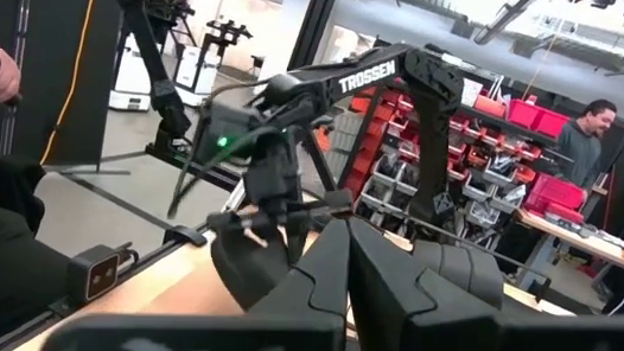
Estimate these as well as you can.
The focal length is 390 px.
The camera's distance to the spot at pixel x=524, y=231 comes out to 2.04 m.
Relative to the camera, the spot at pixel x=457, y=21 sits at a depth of 3.79 m.
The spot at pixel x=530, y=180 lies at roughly 1.91 m from the camera.
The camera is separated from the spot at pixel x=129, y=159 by 2.46 m.
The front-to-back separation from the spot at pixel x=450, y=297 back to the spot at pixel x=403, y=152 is 2.07 m.
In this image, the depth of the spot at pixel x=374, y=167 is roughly 2.21 m.
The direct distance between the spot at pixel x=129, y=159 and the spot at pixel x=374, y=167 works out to 1.56 m.
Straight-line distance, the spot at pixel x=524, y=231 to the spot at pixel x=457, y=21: 2.55 m.
